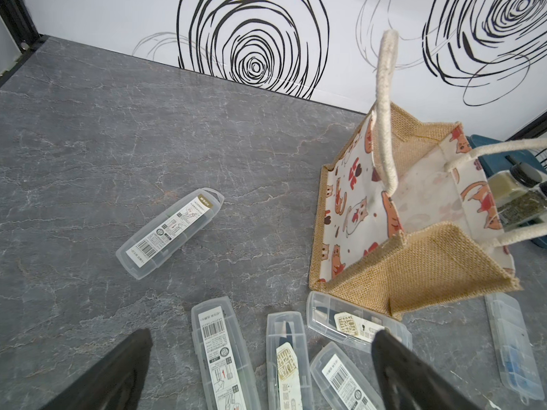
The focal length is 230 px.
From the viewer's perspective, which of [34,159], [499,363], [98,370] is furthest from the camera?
[499,363]

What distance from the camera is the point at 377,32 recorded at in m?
0.48

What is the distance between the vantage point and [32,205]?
0.25 m

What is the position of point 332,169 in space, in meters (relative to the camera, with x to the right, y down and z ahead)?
(0.104, -0.058, 0.414)

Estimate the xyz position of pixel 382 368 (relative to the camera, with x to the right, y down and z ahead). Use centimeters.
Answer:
(4.1, 5.8, 8.8)

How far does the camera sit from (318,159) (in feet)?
1.43

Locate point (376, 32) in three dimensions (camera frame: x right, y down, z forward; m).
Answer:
(0.205, -0.325, 0.478)

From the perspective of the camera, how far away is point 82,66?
384 millimetres

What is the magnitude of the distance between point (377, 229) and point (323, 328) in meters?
0.13

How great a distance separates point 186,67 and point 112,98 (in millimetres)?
190

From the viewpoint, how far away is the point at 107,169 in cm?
30.2

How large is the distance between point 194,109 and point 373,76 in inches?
16.18

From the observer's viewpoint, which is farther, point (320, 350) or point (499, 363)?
point (499, 363)

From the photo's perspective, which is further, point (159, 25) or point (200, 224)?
point (159, 25)

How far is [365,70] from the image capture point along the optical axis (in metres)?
0.53

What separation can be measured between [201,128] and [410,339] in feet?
1.38

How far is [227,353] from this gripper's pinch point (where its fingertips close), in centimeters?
15.6

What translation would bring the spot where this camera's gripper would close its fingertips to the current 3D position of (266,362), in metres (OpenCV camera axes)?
(-0.003, 0.105, 0.147)

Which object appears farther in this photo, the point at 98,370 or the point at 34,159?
the point at 34,159

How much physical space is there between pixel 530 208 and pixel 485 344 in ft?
0.82

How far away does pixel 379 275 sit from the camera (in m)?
0.29

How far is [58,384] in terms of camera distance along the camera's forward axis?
189 mm

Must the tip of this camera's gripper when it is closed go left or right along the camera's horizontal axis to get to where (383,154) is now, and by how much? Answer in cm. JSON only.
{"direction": "right", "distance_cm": 9.3}

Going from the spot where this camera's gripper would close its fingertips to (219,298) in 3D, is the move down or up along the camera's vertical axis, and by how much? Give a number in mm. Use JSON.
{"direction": "down", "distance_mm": 44}

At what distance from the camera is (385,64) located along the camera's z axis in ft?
0.56

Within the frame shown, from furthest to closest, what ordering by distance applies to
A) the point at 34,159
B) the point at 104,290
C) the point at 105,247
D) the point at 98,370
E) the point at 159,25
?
the point at 159,25, the point at 34,159, the point at 105,247, the point at 104,290, the point at 98,370

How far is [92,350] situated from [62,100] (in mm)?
345
